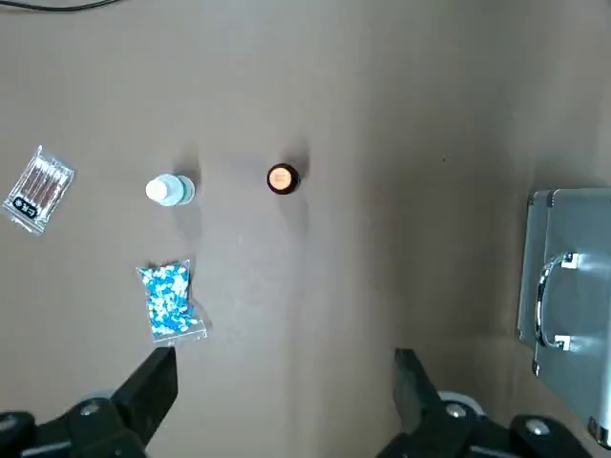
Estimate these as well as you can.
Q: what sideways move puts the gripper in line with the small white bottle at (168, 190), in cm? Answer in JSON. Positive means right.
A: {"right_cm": -19.1}
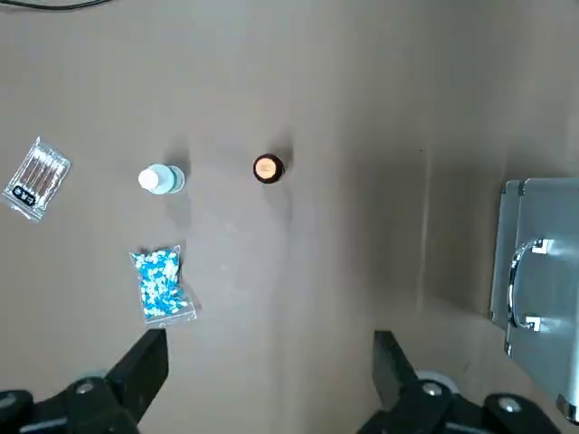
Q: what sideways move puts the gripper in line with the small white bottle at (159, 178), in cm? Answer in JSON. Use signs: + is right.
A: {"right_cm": -19.1}
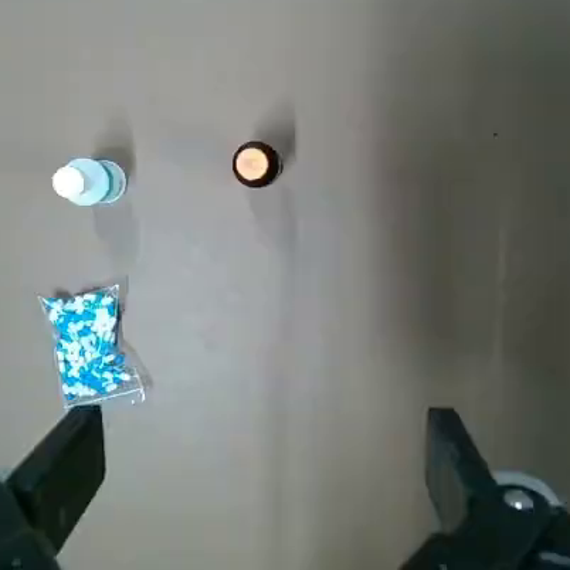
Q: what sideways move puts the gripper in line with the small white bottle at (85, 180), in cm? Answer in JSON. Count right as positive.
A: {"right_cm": -19.5}
